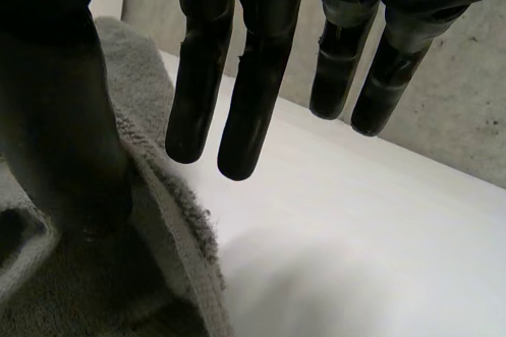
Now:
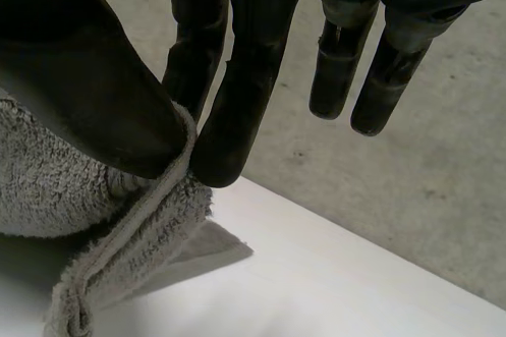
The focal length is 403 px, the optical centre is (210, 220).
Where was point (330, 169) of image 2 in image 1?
out of view
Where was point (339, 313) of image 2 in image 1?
out of view
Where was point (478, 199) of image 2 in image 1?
out of view
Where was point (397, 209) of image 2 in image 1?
out of view
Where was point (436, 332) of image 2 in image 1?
out of view
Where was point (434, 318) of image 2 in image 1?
out of view
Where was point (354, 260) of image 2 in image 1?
out of view
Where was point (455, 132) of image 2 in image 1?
out of view
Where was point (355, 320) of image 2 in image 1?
out of view
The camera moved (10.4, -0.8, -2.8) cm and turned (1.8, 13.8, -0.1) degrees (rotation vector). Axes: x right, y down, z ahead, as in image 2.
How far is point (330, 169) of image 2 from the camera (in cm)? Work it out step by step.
In image 1: out of view, so can't triangulate
Estimated depth ≈ 64.7 cm
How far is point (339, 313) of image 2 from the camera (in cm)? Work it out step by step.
In image 1: out of view, so can't triangulate
Estimated depth ≈ 43.6 cm
